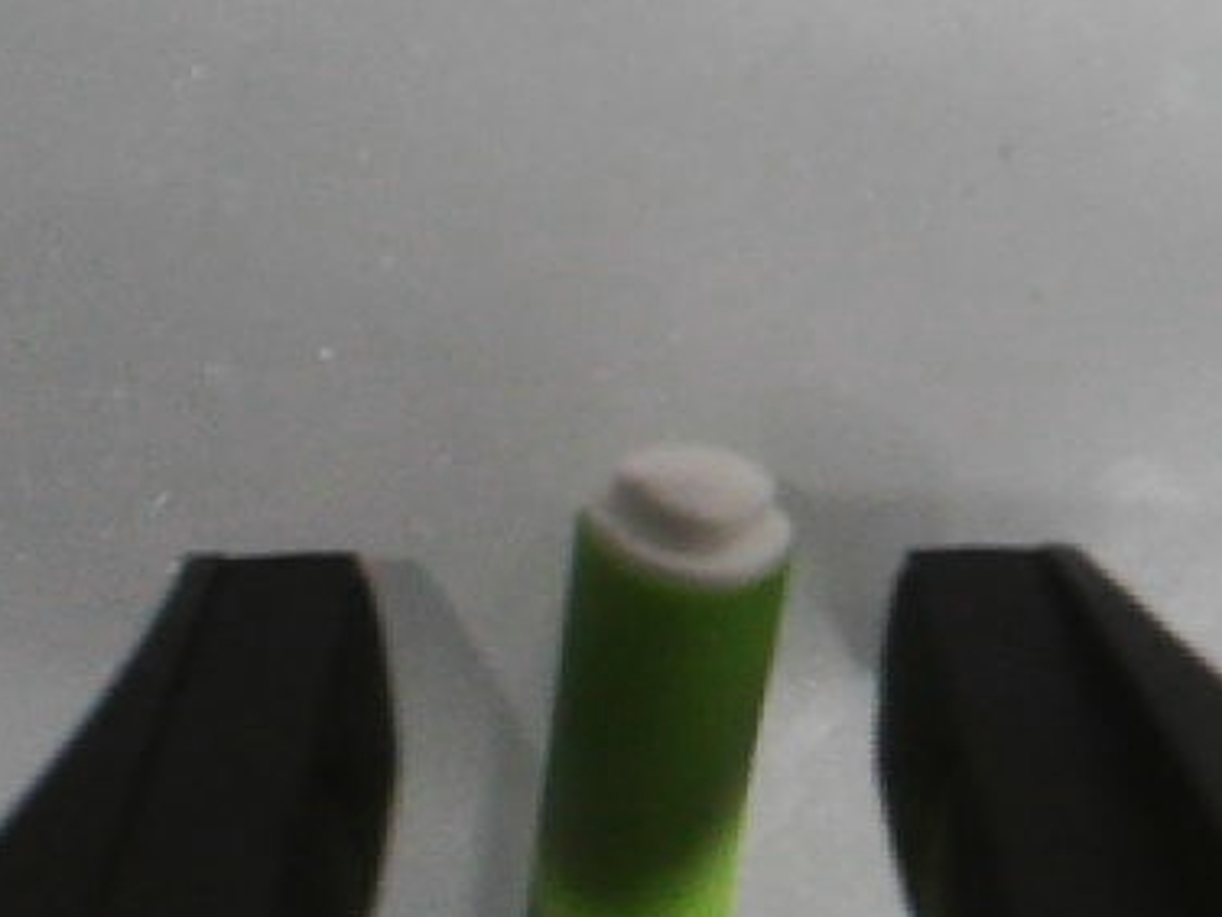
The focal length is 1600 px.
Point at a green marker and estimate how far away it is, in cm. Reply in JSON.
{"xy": [684, 544], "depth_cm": 11.3}
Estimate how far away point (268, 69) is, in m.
0.114
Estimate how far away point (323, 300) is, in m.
0.119
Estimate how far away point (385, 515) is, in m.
0.124
